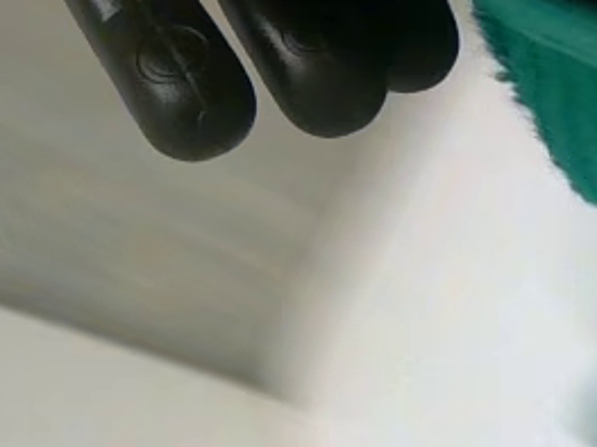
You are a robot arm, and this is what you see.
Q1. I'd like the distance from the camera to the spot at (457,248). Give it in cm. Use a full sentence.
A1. From the viewpoint of this photo, the spot at (457,248) is 53.7 centimetres away.

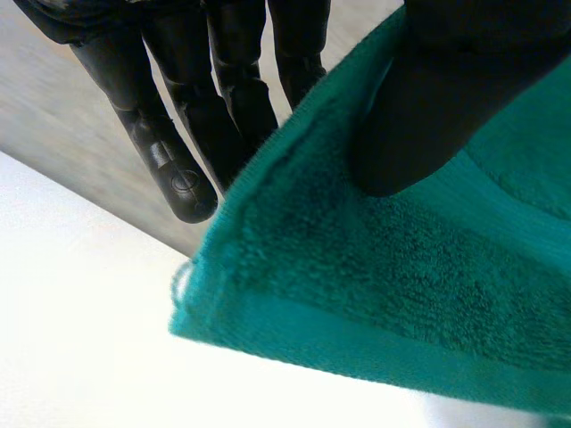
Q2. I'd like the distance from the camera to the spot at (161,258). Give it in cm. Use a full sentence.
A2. From the viewpoint of this photo, the spot at (161,258) is 68.7 centimetres away.

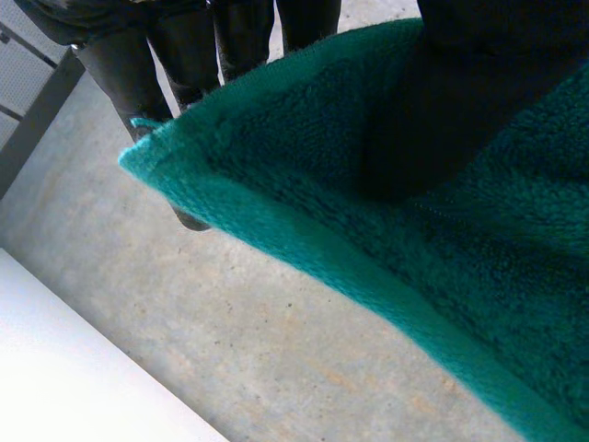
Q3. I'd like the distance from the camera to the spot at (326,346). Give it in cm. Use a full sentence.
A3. From the viewpoint of this photo, the spot at (326,346) is 71.9 centimetres away.

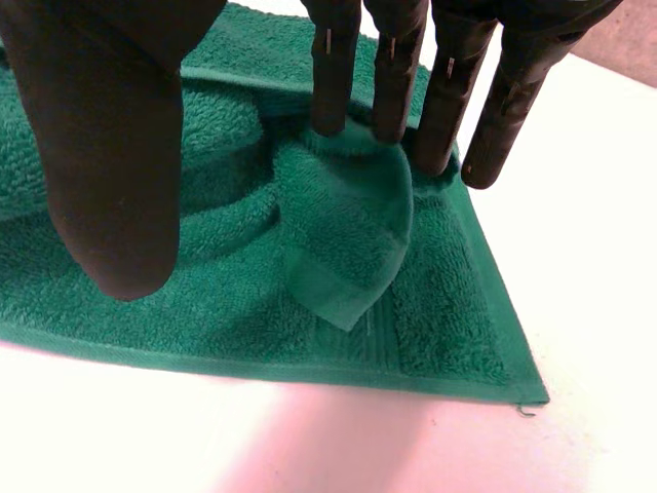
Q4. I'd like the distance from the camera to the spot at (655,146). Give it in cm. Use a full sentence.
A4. From the viewpoint of this photo, the spot at (655,146) is 41.9 centimetres away.

